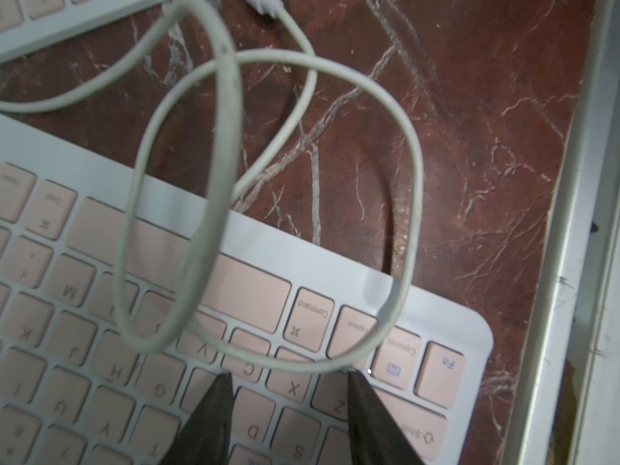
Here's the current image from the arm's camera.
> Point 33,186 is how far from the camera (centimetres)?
9.6 centimetres
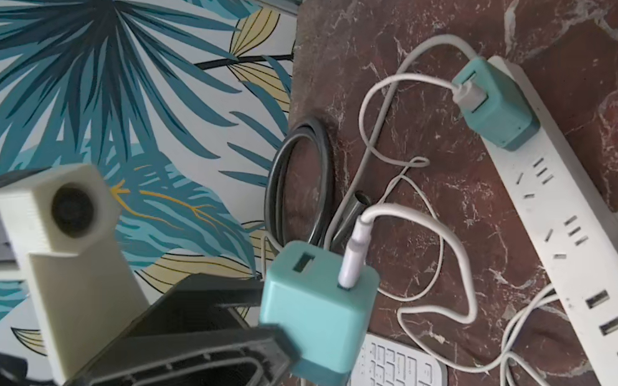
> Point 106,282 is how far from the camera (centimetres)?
22.2 centimetres
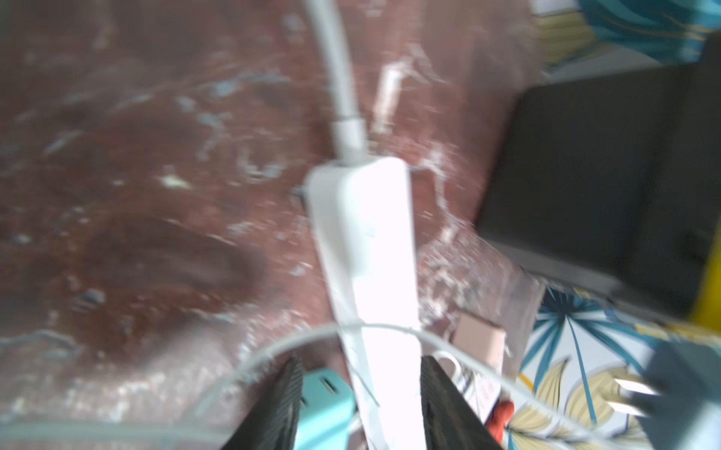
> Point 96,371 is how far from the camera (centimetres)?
7.7 centimetres
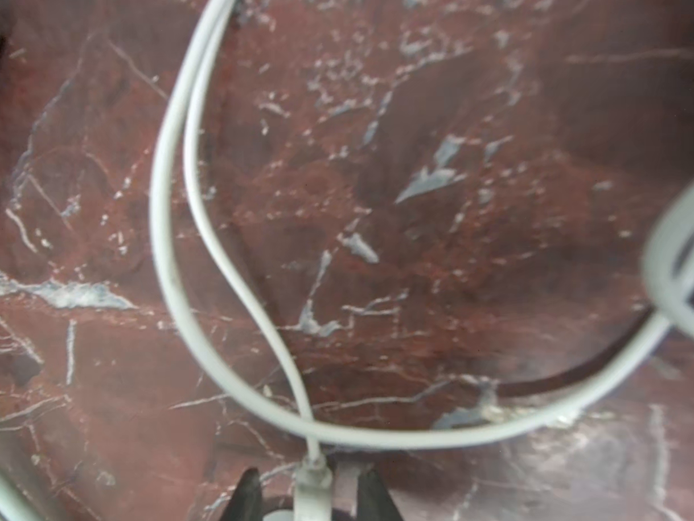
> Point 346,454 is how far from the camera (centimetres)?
10.2 centimetres
